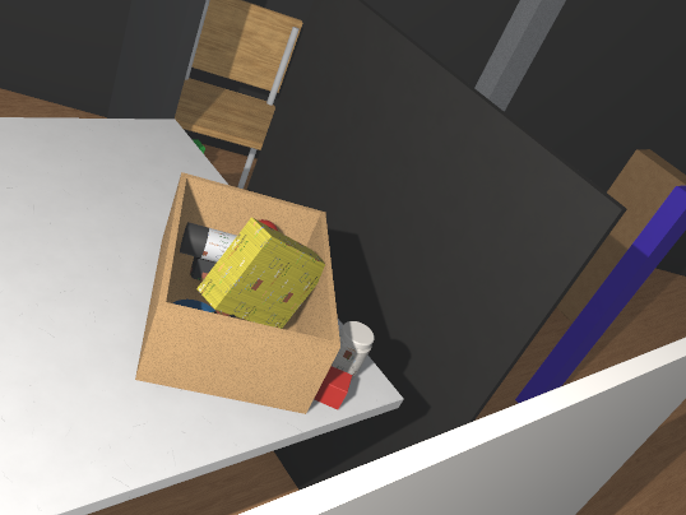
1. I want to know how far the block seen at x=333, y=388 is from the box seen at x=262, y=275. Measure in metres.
0.24 meters
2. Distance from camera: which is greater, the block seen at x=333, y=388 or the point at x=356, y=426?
the point at x=356, y=426
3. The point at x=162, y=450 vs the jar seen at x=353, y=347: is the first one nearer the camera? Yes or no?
yes
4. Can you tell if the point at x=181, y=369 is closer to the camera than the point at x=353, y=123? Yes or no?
yes
